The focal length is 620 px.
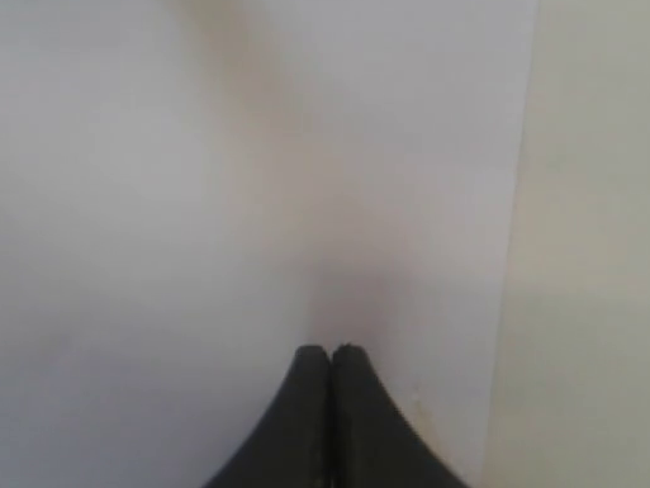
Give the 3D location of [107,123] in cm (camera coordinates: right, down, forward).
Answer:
(-5.2, -2.9, 14.7)

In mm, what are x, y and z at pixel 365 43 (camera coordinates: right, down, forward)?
(10, -51, 156)

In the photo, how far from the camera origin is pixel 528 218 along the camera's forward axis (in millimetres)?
150

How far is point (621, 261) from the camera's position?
0.490ft

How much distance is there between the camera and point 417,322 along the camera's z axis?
143 mm

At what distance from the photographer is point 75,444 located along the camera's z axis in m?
0.133

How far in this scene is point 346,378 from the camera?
0.101 metres

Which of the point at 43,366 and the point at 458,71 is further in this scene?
the point at 458,71

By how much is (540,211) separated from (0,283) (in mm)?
125

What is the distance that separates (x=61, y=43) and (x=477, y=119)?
10.3 centimetres

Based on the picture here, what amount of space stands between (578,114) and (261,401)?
0.104 m

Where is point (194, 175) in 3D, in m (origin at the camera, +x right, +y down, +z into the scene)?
(-0.031, -0.016, 0.147)

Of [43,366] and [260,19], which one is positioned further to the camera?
[260,19]

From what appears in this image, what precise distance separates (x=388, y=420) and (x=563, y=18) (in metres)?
0.122

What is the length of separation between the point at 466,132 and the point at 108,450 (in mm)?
109

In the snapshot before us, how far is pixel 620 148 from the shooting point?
15.5 cm

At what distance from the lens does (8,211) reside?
14.2 cm

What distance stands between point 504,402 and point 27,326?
4.19 inches

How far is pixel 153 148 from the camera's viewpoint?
0.147 m

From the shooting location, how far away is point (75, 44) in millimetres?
151
